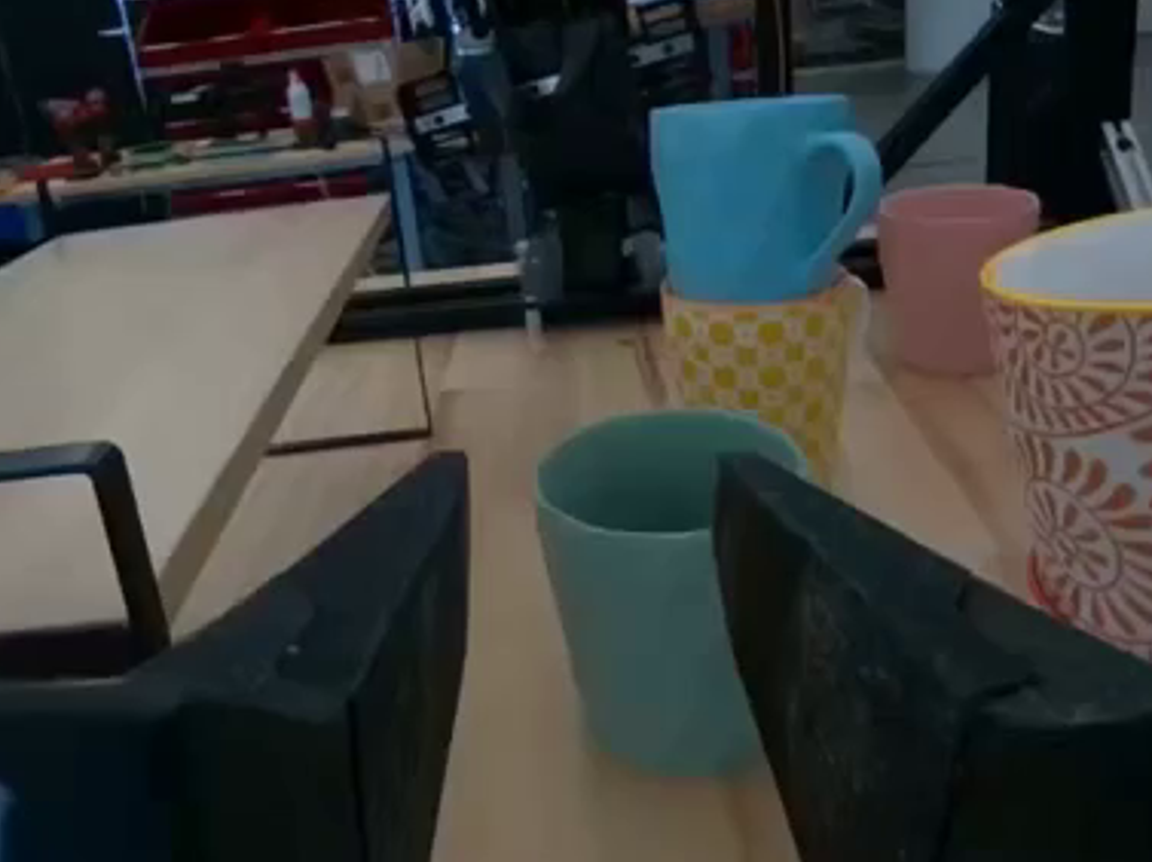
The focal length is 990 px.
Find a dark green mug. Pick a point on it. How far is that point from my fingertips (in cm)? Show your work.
Where the fingertips would meet: pixel (612, 506), depth: about 11.0 cm
Dark green mug: pixel (631, 472), depth: about 33.6 cm
Forward = object depth - fingertip depth = 33.6 - 11.0 = 22.6 cm
Right of the fingertips: about 2.7 cm
Down from the fingertips: about 2.8 cm
Distance = sqrt(forward^2 + right^2 + down^2) = sqrt(22.6^2 + 2.7^2 + 2.8^2) = 22.9 cm
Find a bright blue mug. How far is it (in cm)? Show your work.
Position in the image: (768, 169)
Opposite edges: (661, 208), (878, 191)
Size in pixels = sqrt((878 - 661)^2 + (208 - 191)^2) = 218 px
Actual size: about 8.7 cm
Distance from the camera = focal length * actual size / size in pixels = 990 * 8.7 / 218 = 39.5 cm
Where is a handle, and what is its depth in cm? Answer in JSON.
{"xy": [851, 145], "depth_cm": 38.0}
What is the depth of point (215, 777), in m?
0.037
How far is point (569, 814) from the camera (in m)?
0.300
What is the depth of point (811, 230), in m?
0.401
